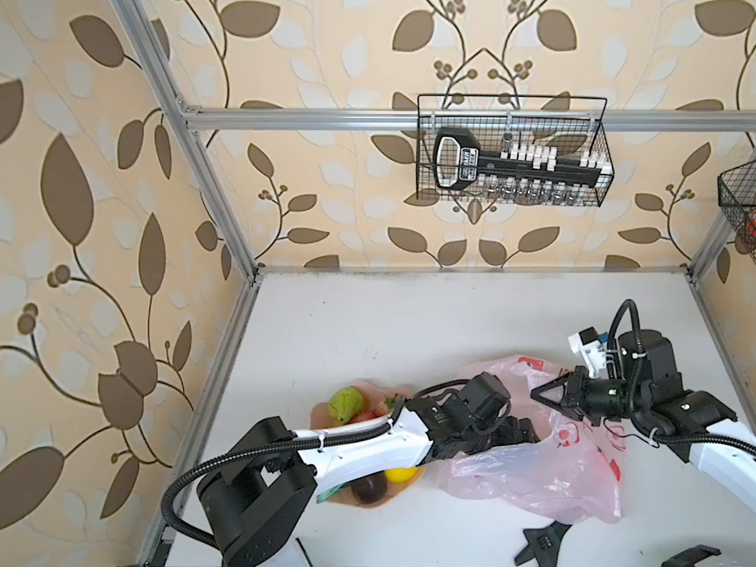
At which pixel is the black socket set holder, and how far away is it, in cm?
(460, 162), 85.6 cm
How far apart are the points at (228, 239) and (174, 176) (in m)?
0.251
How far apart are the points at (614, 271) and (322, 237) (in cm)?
76.5
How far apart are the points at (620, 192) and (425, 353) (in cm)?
58.2
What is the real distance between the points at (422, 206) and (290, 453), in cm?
75.1
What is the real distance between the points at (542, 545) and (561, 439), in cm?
21.0
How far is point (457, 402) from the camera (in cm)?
66.6
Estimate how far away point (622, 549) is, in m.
0.806
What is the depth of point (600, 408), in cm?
68.3
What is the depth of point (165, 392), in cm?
92.1
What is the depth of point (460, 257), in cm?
123.9
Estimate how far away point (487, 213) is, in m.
1.125
